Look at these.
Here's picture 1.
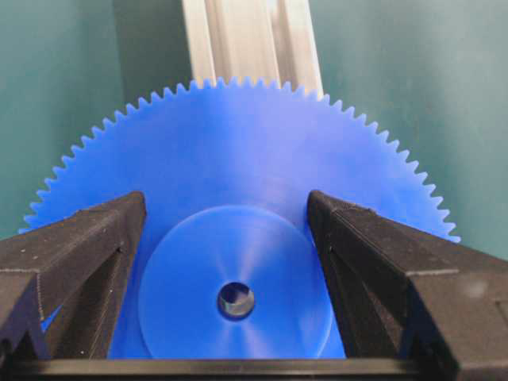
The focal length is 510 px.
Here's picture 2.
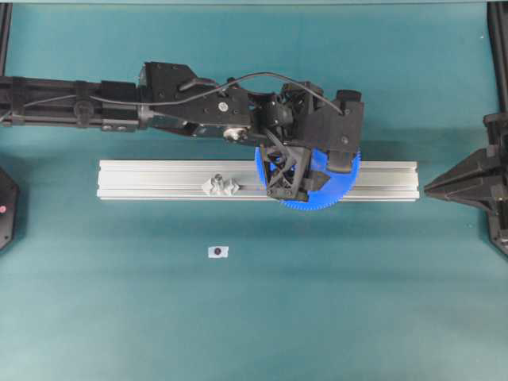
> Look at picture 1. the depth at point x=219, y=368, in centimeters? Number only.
6.9
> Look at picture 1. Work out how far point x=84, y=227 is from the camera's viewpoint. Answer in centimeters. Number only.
10.9
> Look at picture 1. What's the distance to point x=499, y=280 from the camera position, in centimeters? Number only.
8.0
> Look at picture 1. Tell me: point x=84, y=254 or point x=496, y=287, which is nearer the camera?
point x=496, y=287
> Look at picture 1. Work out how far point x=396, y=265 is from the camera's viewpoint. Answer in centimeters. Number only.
8.7
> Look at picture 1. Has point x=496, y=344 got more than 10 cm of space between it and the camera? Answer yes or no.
no
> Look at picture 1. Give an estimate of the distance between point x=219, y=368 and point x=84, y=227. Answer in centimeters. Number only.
5.3
